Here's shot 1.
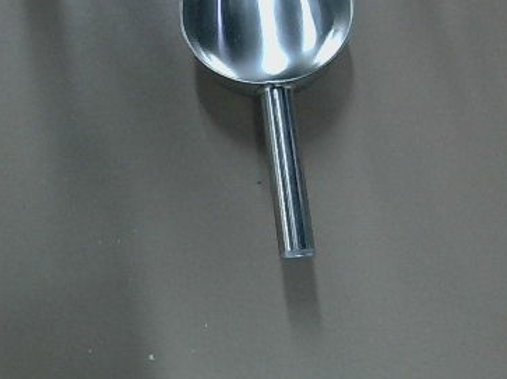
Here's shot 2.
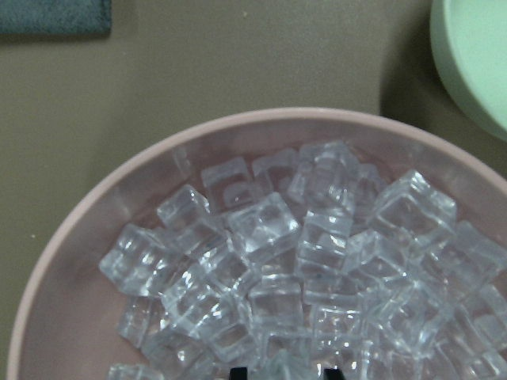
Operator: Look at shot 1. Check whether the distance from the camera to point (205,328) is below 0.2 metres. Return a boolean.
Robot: false
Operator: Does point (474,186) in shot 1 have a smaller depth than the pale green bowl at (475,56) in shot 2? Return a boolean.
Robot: false
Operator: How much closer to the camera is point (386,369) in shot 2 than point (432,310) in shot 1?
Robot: 0.223 metres
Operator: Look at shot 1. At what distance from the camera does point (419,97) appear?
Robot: approx. 0.399 metres
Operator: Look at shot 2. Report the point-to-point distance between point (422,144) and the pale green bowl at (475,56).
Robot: approx. 0.126 metres
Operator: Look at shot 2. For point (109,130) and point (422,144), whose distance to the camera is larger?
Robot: point (109,130)
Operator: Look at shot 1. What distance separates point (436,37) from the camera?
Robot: approx. 0.404 metres
